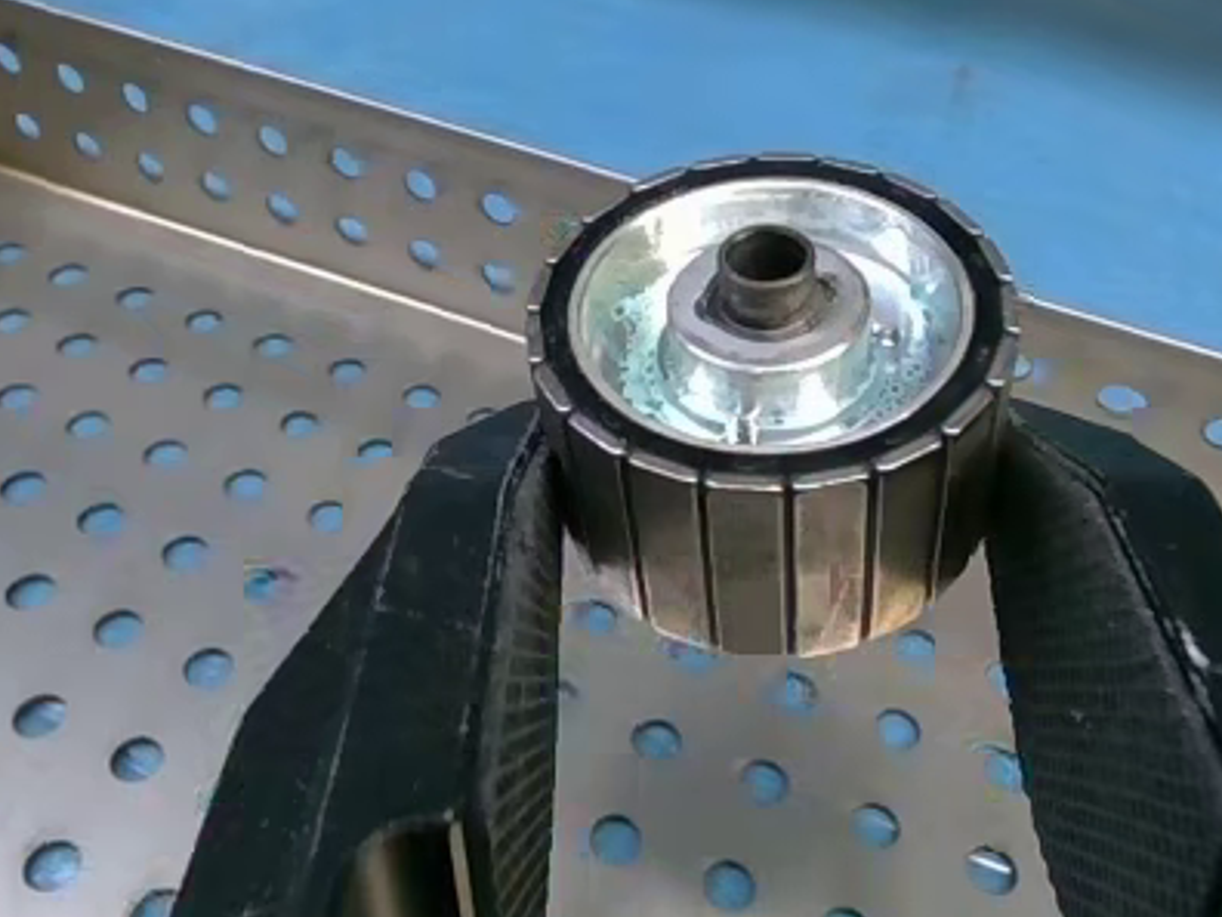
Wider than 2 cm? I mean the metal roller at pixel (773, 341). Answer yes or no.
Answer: yes
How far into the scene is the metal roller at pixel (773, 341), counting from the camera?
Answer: 8.8 cm
